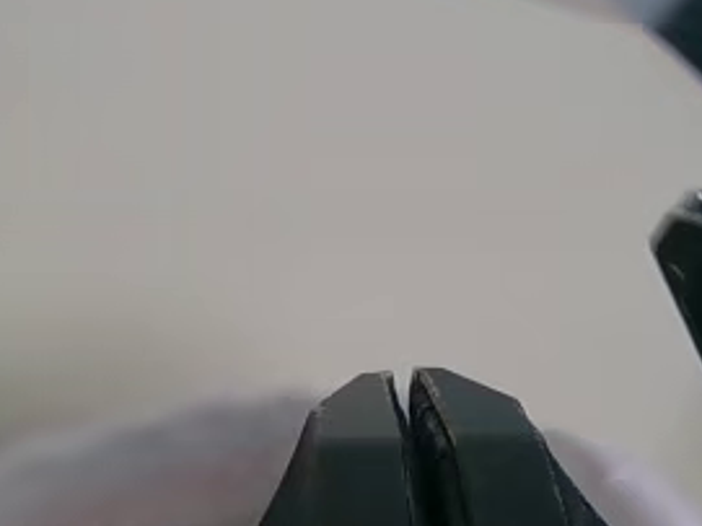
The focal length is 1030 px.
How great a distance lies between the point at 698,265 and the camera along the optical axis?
11.8cm

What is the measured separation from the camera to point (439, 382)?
0.10m

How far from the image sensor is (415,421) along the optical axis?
0.289 feet

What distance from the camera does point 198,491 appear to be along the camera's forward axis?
0.10 m

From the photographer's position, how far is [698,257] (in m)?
0.12

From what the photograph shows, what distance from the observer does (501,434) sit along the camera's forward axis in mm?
81

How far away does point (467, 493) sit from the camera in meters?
0.07

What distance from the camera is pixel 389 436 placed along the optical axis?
0.256 feet

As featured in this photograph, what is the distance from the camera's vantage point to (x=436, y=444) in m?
0.08
